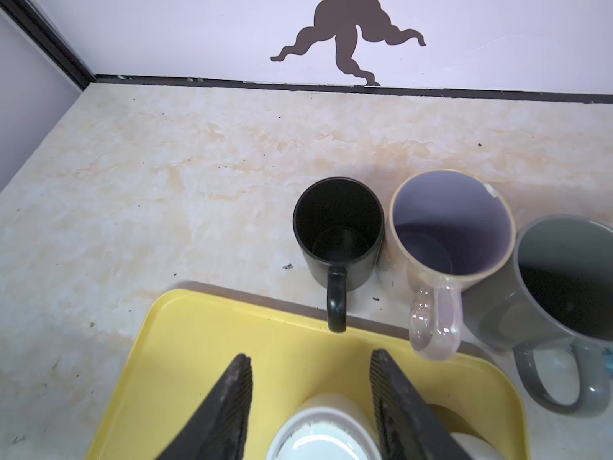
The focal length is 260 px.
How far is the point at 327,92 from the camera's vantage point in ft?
1.406

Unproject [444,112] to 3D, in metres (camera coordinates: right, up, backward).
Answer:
(0.206, 0.165, -0.374)

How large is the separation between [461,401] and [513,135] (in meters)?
0.317

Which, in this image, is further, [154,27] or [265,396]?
[154,27]

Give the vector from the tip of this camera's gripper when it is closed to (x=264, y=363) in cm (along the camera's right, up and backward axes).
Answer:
(-4.4, -8.3, -17.7)

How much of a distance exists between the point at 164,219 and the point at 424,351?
35.5 centimetres

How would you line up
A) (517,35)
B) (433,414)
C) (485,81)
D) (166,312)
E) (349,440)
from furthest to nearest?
(485,81), (517,35), (166,312), (349,440), (433,414)

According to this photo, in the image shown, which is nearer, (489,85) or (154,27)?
(489,85)

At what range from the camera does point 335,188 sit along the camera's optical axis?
0.248 meters

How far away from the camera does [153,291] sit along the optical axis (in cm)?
33.0

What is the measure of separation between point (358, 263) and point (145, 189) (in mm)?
358

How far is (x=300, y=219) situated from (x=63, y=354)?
0.326 meters

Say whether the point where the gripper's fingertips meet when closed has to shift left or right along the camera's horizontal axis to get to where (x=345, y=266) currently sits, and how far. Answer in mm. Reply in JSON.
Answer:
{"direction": "right", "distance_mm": 31}

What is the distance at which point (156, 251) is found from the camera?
1.157 feet

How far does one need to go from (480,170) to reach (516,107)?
0.122 metres

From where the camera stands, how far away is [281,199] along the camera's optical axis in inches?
14.01

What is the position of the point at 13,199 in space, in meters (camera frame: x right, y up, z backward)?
(-0.490, 0.048, -0.436)

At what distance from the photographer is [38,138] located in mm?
529

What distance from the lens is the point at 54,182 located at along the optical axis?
0.438m

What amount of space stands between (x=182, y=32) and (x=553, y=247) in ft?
1.957

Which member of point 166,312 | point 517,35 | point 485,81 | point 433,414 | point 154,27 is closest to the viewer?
point 433,414

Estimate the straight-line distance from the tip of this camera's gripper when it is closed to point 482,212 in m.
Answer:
0.188

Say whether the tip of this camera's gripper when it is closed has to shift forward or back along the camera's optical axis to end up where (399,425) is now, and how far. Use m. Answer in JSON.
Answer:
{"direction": "back", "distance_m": 0.025}

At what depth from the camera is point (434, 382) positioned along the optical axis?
9.64 inches

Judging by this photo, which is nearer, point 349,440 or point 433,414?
point 433,414

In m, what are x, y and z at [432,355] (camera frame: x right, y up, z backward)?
(0.094, -0.086, -0.193)

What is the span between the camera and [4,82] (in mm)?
472
